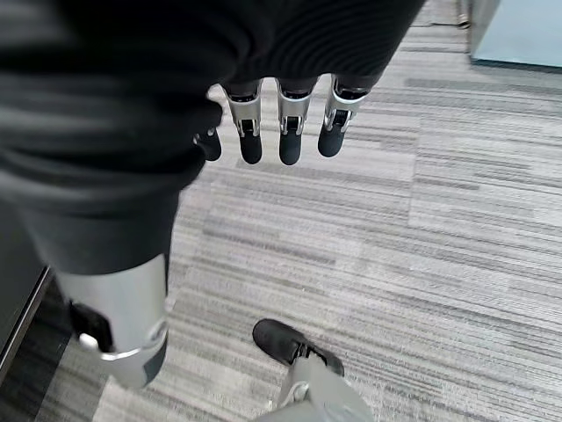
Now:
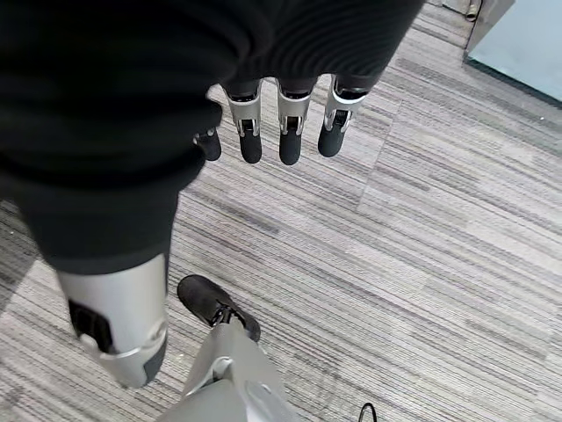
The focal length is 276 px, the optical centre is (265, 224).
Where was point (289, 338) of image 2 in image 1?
[375, 369]
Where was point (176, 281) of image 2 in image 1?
[250, 328]
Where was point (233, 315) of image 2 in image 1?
[311, 352]
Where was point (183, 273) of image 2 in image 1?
[254, 319]
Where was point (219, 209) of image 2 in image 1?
[275, 252]
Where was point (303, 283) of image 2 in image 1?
[374, 309]
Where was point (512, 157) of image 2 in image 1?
[557, 136]
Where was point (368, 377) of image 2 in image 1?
[475, 400]
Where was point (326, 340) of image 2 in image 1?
[416, 366]
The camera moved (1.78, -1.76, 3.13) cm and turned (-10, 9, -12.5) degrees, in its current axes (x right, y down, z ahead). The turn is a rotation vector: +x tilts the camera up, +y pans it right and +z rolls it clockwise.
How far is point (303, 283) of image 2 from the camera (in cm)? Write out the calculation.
Same point in image 1: (374, 309)
Lens distortion: small
Corrected for the turn = (374, 309) rotated by (10, -9, 12.5) degrees = (309, 271)
Parallax in y = 271 − 283 = -12 px
Pixels from centre = 271 − 224 = 47 px
Depth = (focal length × move down − pixels from centre × move ahead) ÷ parallax = (276 × (-1.76) − 47 × 3.13) ÷ (-12) = (-485.76 − 147.11) ÷ (-12) = -632.87 ÷ (-12) = 52.7 cm
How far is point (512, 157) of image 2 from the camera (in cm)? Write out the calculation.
Same point in image 1: (557, 136)
Lens distortion: small
Corrected for the turn = (557, 136) rotated by (10, -9, 12.5) degrees = (504, 154)
Parallax in x = 504 − 512 = -8 px, too small to triangulate
Depth ≈ 60.7 cm
